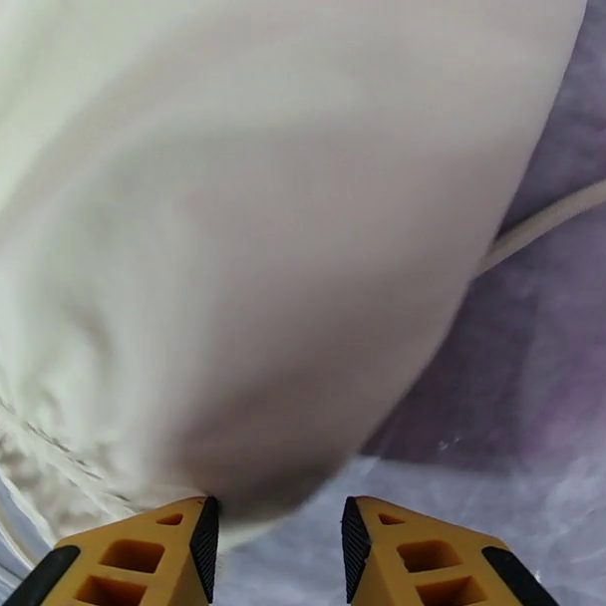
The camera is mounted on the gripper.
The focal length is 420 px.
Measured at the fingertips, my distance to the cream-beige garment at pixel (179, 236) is three inches.
